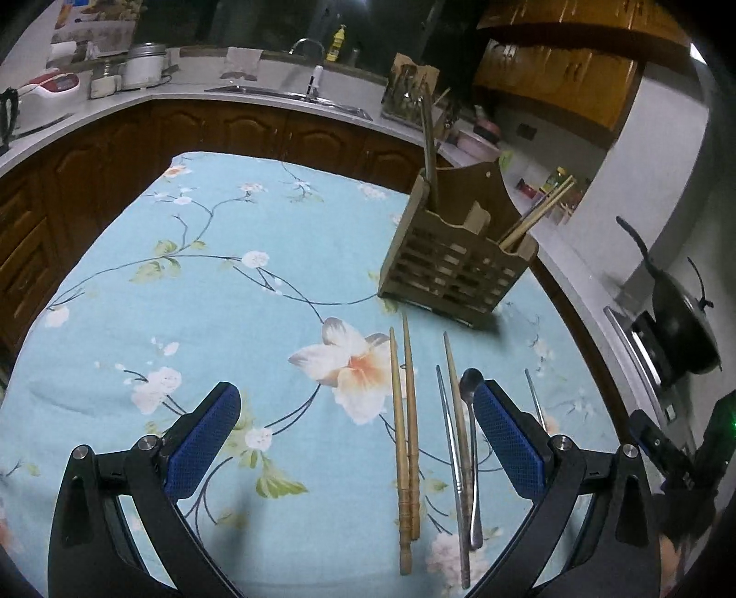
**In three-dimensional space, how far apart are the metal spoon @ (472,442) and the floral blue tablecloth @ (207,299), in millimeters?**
285 mm

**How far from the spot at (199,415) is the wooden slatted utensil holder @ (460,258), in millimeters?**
276 mm

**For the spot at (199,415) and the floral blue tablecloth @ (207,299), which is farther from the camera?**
The floral blue tablecloth @ (207,299)

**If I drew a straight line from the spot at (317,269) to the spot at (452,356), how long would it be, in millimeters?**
184 mm

